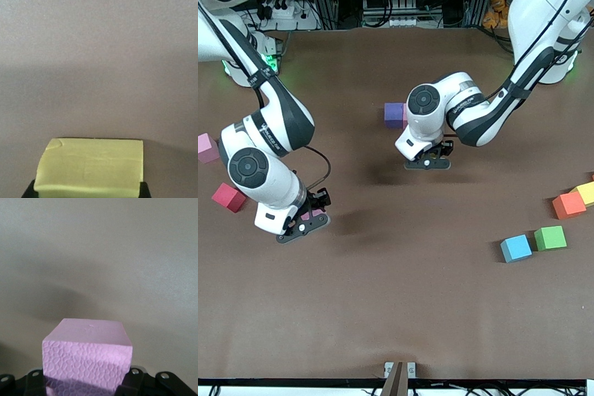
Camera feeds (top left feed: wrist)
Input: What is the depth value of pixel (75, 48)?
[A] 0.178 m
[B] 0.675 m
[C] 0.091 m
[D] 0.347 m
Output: [A]
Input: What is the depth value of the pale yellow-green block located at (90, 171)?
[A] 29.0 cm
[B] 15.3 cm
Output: [B]
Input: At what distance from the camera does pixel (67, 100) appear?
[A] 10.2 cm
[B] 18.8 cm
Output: [B]
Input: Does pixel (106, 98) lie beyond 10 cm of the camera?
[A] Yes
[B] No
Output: [A]
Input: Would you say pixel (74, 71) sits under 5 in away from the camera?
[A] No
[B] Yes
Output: [A]
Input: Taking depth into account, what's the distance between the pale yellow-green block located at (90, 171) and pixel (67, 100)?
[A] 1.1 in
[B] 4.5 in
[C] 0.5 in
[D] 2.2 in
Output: [D]
